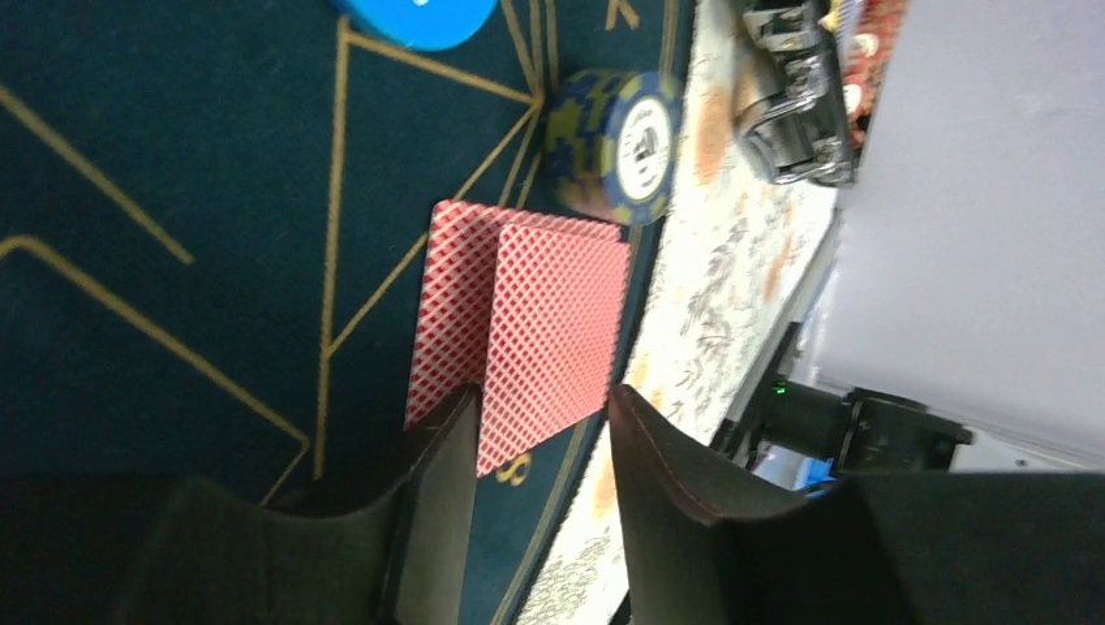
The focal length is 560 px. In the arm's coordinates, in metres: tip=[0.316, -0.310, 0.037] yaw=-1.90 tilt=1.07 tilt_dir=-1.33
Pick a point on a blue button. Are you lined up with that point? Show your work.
Blue button: at (416, 31)
Going straight down, the gripper lands at: (523, 381)
Error right in the picture ≈ -0.027 m
Error up in the picture ≈ 0.084 m
Picture right, in the arm's axes = (cos(yaw), sin(yaw)) = (cos(-1.90), sin(-1.90)) = (-0.323, -0.946)
Picture up, in the arm's axes = (-sin(yaw), cos(yaw)) = (0.946, -0.323)
Move = error right * picture right + error up * picture up = -0.027 * (-0.323, -0.946) + 0.084 * (0.946, -0.323) = (0.088, -0.002) m
New position = tip + move = (0.316, -0.310) + (0.088, -0.002) = (0.404, -0.312) m
Distance to move = sqrt(0.088^2 + (-0.002)^2) = 0.088 m
Lined up (within 0.02 m)? 0.088 >= 0.02, so no
